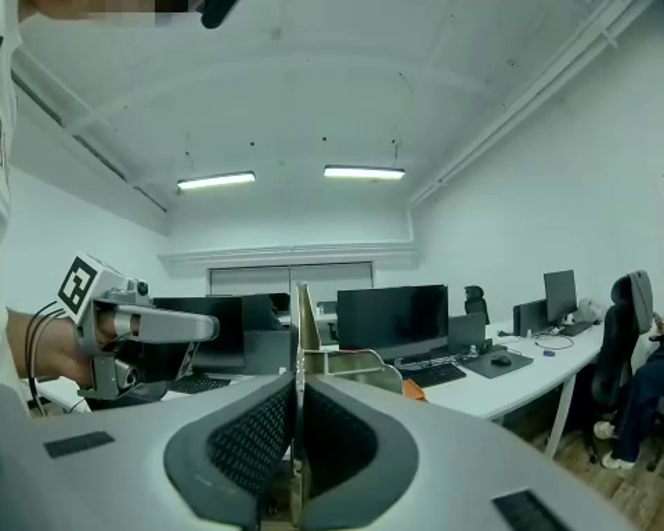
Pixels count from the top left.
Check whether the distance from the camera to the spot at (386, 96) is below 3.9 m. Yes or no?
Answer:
Yes
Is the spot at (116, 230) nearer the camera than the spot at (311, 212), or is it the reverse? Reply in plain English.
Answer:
The spot at (116, 230) sits closer.
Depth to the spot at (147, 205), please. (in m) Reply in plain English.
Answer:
Roughly 3.19 m from the viewpoint.
